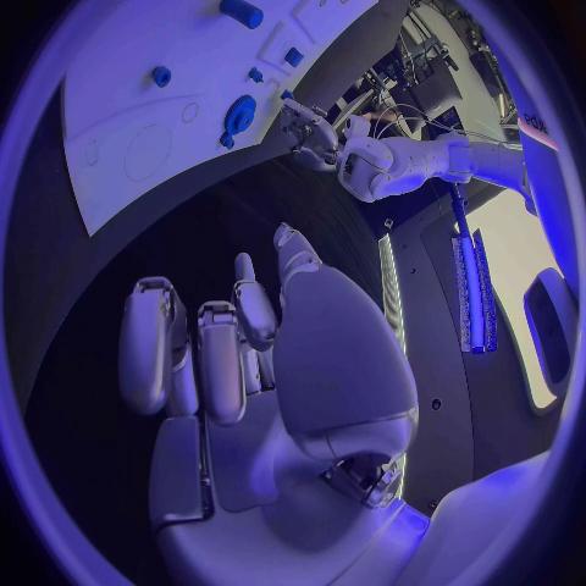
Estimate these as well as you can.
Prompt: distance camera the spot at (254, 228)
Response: 606 millimetres

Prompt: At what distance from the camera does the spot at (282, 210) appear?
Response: 783 millimetres

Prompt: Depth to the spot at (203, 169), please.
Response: 262 millimetres

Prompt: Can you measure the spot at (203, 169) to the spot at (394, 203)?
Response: 2694 millimetres

